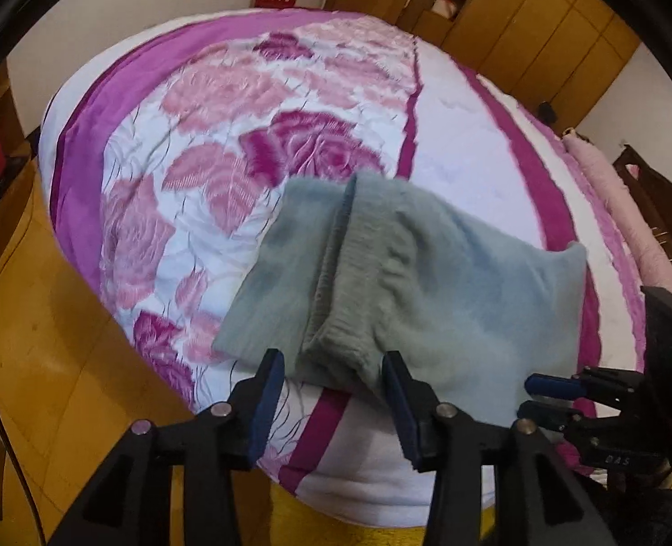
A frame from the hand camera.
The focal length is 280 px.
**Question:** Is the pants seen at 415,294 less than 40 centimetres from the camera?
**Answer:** yes

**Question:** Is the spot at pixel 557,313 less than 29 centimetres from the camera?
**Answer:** yes

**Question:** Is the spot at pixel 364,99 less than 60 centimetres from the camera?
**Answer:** yes

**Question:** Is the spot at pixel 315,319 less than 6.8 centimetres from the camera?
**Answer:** no

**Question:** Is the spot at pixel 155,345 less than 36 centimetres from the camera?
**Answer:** yes

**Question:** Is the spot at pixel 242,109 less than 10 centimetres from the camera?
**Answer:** no

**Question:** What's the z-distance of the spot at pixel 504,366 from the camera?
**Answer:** I'd estimate 16.9 centimetres.

